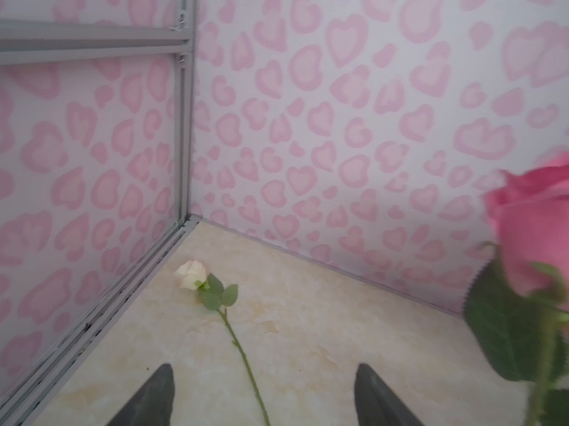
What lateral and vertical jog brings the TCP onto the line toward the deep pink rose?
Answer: right by 11.4 centimeters, up by 4.6 centimeters
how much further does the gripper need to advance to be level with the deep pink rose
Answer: 2.3 centimeters
